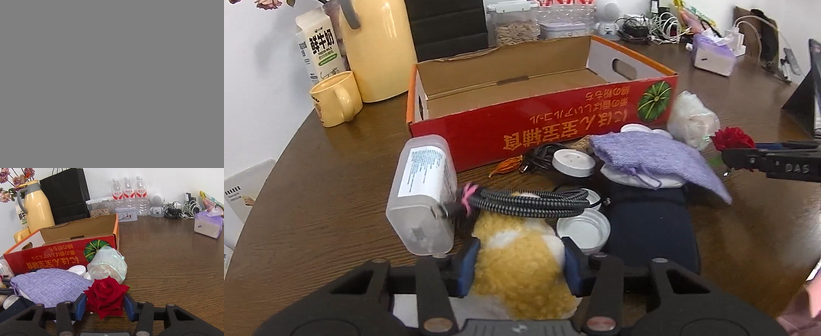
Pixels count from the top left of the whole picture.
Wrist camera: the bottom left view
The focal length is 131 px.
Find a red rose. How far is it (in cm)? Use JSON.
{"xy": [105, 296], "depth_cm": 13.5}
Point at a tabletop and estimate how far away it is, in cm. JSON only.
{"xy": [184, 270], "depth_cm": 23.0}
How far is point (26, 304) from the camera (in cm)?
17.7
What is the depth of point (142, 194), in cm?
58.3
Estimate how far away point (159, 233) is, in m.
0.419
